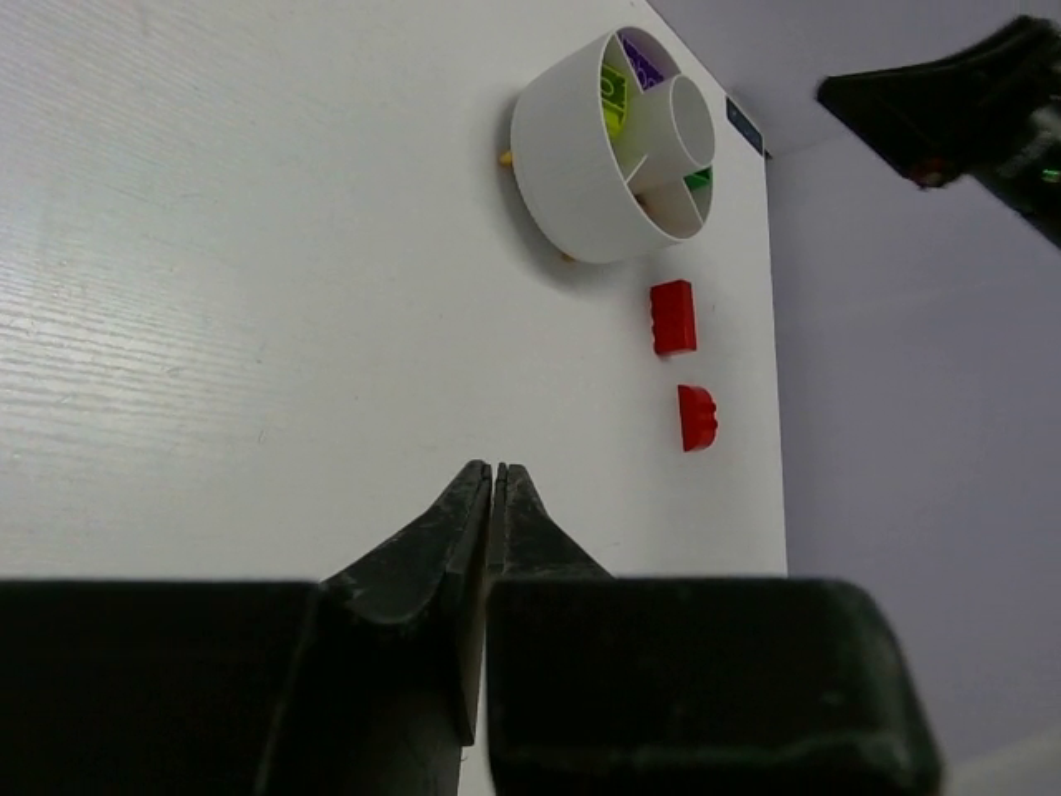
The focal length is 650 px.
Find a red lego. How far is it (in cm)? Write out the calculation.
Pixel: (698, 407)
Edge pixels: (695, 387), (701, 448)
Size in the image = √((701 - 695)² + (448 - 387)²) = 61 px
Actual size ≈ 5.8 cm
Depth = focal length × actual size / size in the image = 650 × 5.8 / 61 = 61.8 cm
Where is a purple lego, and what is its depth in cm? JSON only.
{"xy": [639, 65], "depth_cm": 45.7}
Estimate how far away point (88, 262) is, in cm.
26.7
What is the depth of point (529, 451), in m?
0.451
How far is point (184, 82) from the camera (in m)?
0.305
